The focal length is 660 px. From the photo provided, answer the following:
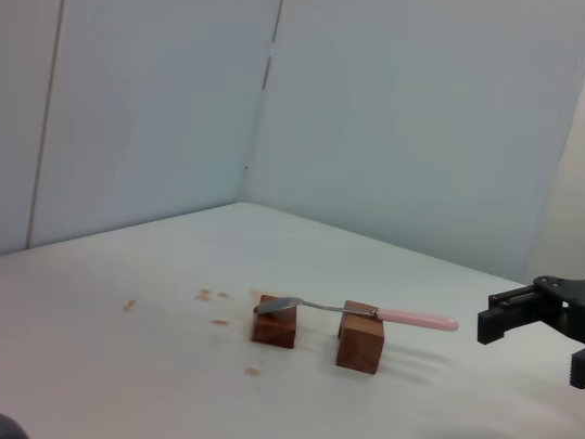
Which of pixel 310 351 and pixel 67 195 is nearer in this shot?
pixel 310 351

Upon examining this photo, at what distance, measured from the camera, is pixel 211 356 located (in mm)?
446

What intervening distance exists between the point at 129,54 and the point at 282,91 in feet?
1.040

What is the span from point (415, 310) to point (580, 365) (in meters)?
0.305

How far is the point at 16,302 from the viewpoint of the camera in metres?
0.465

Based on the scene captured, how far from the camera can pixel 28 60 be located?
514mm

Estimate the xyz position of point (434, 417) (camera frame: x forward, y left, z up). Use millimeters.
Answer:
(427, -91, -128)

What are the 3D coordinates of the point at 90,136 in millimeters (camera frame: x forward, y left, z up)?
(604, 182, 76)

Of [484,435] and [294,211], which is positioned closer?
[484,435]

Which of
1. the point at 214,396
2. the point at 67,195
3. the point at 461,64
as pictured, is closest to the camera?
the point at 214,396

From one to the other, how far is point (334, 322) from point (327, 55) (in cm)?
45.2

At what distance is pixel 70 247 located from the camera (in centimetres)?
59.6

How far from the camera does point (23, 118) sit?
0.525 meters

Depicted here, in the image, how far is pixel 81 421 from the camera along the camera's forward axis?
346 millimetres

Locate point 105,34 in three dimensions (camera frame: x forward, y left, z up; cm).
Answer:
(58.5, 16.3, 16.3)

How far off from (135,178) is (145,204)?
1.59 inches

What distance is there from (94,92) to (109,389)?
1.012 feet

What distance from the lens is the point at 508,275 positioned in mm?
846

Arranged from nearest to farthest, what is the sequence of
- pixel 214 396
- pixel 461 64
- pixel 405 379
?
pixel 214 396, pixel 405 379, pixel 461 64

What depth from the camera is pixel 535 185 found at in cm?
82.7

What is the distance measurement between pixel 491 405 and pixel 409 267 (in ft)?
1.070

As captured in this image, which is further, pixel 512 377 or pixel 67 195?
pixel 67 195

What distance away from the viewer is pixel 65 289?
504mm
